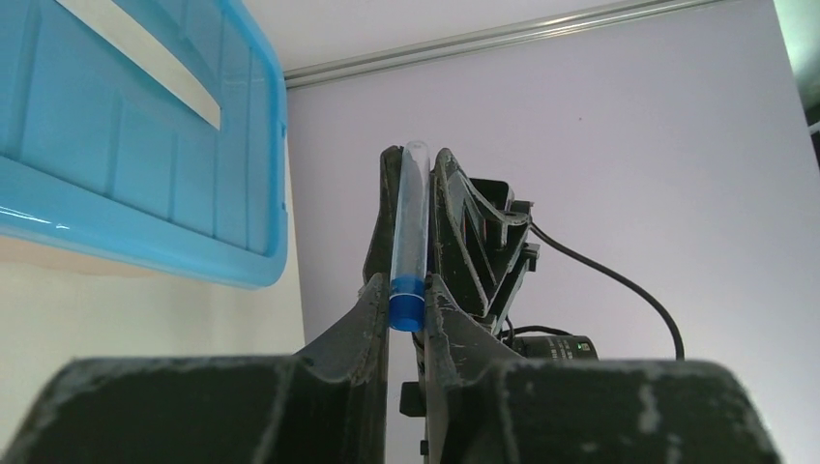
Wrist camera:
**The blue lid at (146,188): which way does the blue-capped tube have to move to get there, right or left?**
left

**With the blue-capped tube as the fixed target, is the blue lid moved down or up in the image?**
down

**Which is it for the blue-capped tube to reach the blue lid: farther from the camera, or closer to it?**
farther

